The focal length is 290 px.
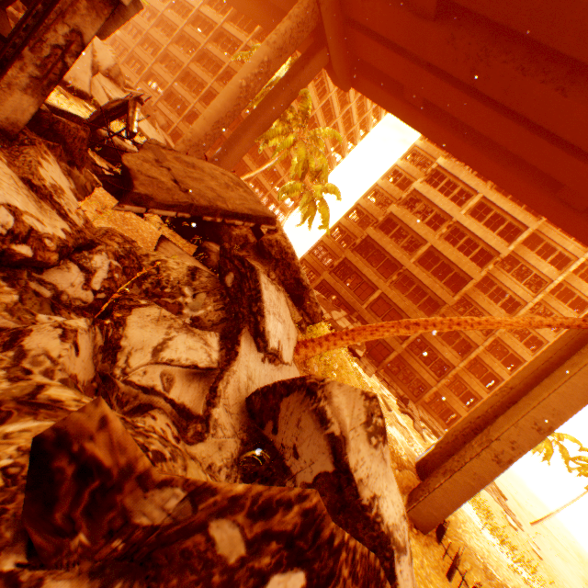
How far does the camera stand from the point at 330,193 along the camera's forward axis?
23172 millimetres

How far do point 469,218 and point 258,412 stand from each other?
29226 mm

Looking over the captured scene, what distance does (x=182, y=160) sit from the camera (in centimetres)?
702

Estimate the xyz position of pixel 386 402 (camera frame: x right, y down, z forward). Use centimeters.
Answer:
(614, 724, 1955)

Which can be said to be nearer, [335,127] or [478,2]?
[478,2]

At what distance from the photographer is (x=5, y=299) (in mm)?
2201

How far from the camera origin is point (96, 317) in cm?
271

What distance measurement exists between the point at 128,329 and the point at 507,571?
19.5 metres

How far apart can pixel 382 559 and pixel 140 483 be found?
2.43 metres

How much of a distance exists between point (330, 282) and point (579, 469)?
38.0 metres

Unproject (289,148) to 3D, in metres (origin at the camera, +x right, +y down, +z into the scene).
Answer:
(-0.33, -11.62, 23.47)

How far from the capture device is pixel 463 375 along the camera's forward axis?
33.1 m

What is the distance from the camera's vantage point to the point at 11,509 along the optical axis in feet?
3.22

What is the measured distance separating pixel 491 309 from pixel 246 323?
105 ft

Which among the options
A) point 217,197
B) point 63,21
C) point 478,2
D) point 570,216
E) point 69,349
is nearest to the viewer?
point 69,349

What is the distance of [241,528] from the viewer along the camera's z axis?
0.97 metres

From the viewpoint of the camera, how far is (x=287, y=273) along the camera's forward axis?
8781mm

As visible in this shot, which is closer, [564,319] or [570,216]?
[564,319]

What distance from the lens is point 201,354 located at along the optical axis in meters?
2.94

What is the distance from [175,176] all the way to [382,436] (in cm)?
596

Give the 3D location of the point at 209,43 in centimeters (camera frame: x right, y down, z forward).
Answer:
(-1015, -2991, 3512)

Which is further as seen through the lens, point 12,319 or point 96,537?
point 12,319

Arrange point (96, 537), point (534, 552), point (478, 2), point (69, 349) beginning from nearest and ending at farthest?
point (96, 537)
point (69, 349)
point (478, 2)
point (534, 552)
